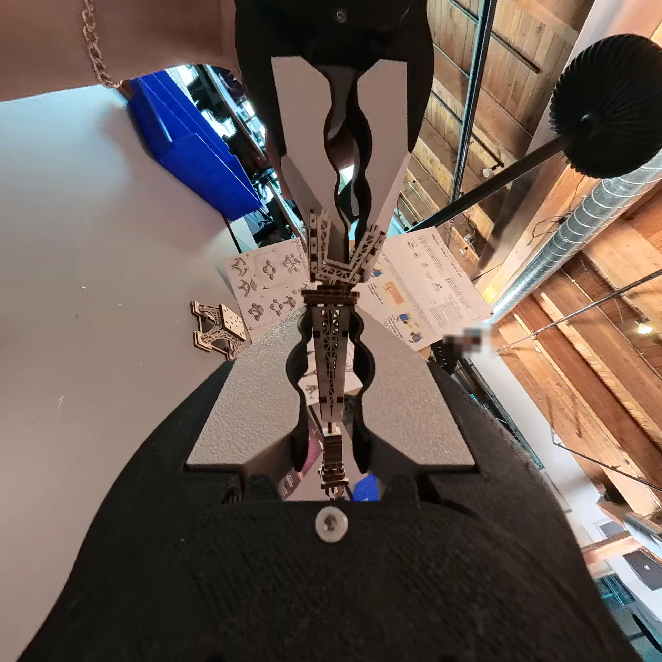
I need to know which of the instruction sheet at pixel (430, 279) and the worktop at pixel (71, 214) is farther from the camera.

instruction sheet

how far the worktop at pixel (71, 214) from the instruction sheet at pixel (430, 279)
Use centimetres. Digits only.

64.9

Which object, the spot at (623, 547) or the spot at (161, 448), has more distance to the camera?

spot at (623, 547)

